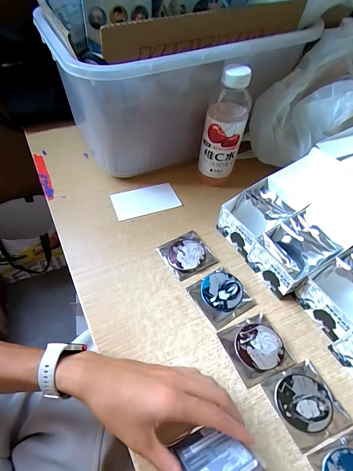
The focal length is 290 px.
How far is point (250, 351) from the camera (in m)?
0.344
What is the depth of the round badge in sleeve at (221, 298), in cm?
39.4
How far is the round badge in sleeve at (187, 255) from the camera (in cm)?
43.9
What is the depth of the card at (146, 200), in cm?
51.8
